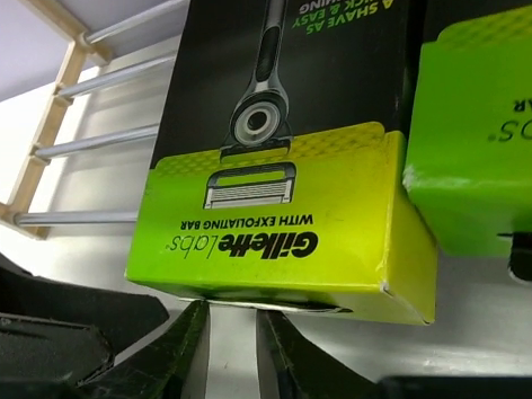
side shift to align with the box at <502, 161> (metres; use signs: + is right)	0.06
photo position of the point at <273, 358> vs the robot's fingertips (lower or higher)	lower
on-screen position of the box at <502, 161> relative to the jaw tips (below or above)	above
